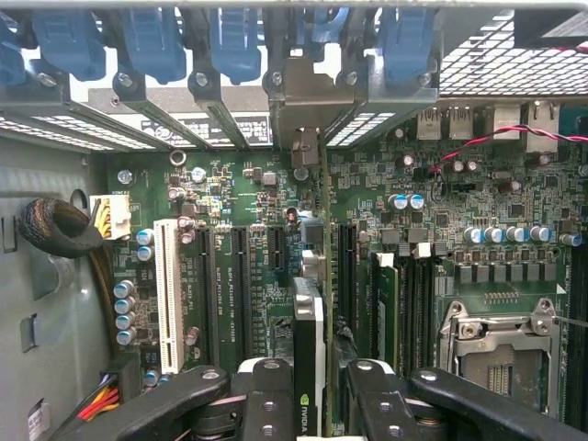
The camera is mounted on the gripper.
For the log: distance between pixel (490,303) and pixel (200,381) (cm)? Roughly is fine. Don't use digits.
nineteen centimetres
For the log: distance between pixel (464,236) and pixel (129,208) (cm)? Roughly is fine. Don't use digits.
twenty centimetres
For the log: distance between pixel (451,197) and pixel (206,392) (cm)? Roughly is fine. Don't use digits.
eighteen centimetres
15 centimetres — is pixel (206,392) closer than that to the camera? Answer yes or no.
yes
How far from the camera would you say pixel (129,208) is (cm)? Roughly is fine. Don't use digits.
twenty-one centimetres
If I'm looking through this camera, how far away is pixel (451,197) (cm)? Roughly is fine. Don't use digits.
twenty-one centimetres
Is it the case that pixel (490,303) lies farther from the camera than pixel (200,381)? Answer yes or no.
yes
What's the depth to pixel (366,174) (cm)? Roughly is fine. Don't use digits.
twenty-one centimetres
